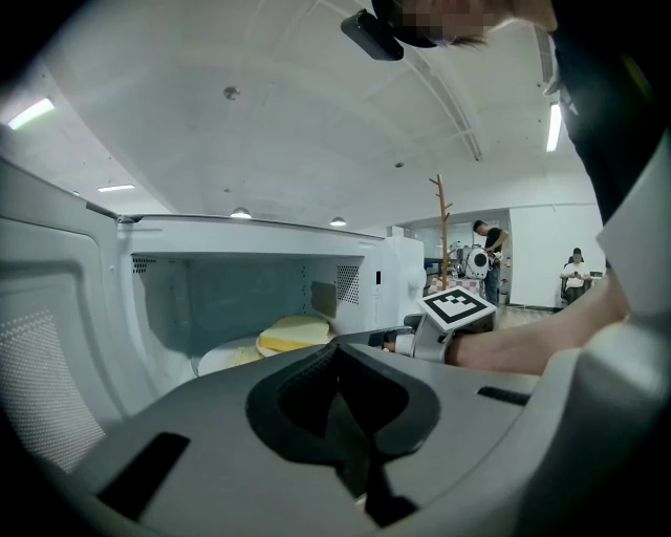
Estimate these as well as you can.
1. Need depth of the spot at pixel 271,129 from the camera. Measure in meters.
I'd say 2.32 m.
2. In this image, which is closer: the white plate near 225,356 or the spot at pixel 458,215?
The white plate near 225,356, I think.
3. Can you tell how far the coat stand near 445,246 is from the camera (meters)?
Estimated at 1.12 m.
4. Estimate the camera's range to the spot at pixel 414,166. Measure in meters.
Its depth is about 3.55 m.
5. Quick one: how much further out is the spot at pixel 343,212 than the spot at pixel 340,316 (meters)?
The spot at pixel 343,212 is 5.64 m farther back.
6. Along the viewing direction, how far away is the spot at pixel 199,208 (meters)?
Estimated at 3.43 m.
